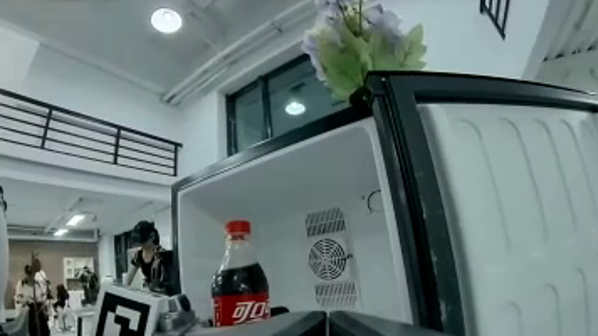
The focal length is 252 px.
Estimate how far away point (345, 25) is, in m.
0.238
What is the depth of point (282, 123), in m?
4.415
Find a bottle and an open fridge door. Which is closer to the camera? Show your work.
Bottle: at (237, 279), depth ≈ 24.7 cm
Open fridge door: at (512, 217), depth ≈ 21.4 cm
Comparison: 21.4 < 24.7
Closer to the camera: open fridge door
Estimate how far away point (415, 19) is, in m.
3.215
